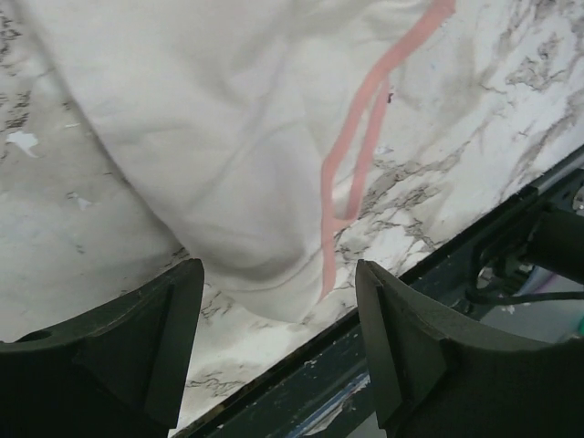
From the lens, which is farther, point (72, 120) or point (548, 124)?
point (548, 124)

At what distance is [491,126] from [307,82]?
178mm

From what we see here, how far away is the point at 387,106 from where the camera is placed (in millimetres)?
203

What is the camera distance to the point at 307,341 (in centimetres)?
24.8

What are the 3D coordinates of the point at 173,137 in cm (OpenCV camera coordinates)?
(-4.1, -2.9, 12.0)

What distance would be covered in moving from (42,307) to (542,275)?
1.663ft

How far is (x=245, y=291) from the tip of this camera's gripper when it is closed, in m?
0.039

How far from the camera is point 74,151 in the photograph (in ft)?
0.416

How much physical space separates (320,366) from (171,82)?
8.72 inches

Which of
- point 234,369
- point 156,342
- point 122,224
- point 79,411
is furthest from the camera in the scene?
point 234,369

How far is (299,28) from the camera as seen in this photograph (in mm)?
154

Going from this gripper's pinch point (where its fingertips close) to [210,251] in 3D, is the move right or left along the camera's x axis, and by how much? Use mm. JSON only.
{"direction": "left", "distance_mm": 30}

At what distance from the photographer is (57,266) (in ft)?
0.453

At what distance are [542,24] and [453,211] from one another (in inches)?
5.87

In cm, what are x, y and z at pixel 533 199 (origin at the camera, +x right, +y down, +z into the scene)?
(24.9, -2.5, 37.0)

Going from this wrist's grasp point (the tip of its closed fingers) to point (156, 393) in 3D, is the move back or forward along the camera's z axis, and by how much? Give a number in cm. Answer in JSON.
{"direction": "back", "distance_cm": 5.2}

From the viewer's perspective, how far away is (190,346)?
0.426 ft

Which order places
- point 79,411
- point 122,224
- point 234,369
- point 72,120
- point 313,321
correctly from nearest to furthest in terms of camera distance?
point 79,411, point 72,120, point 122,224, point 234,369, point 313,321

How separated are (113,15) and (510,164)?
31.9cm

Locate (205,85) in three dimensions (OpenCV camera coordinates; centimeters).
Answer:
(-2.9, -4.5, 11.7)

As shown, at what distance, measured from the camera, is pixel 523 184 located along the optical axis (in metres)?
0.342

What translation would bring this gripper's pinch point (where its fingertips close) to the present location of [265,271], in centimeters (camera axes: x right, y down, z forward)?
(-0.7, 0.3, 1.6)

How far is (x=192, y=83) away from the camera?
11.5cm

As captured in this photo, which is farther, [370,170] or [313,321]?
[313,321]

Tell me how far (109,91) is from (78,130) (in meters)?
0.020

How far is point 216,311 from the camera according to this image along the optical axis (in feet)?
0.625

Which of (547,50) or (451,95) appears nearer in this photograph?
(451,95)
